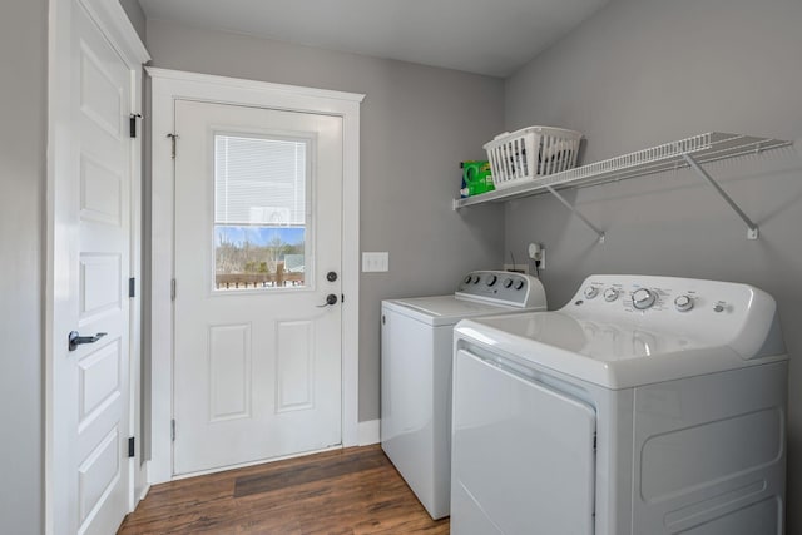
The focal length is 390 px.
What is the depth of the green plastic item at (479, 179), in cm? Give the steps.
Edges: (476, 160), (476, 195)
Actual size ≈ 20.9 cm
Size in the image = 195 − 160 = 35 px
Distance from the camera = focal length × actual size ÷ size in the image = 390 × 20.9 ÷ 35 = 232.9 cm
